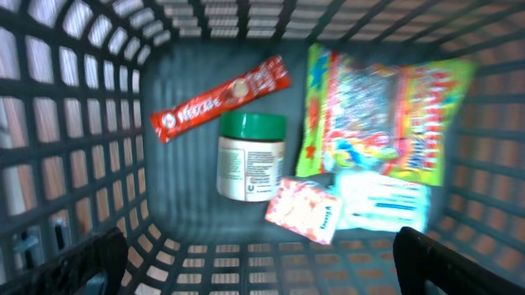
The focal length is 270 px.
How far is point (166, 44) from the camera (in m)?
0.272
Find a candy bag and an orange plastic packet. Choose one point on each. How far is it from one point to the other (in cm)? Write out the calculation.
Candy bag: at (435, 81), depth ≈ 29.5 cm
Orange plastic packet: at (267, 79), depth ≈ 28.6 cm
Gap in the image plane ≈ 18.8 cm
Depth gap = 29.5 - 28.6 = 0.9 cm
Total distance = √(gap in the image plane² + depth gap²) = √(18.8² + 0.9²) = 18.8 cm
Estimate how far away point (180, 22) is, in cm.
23.4
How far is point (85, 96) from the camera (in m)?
0.191
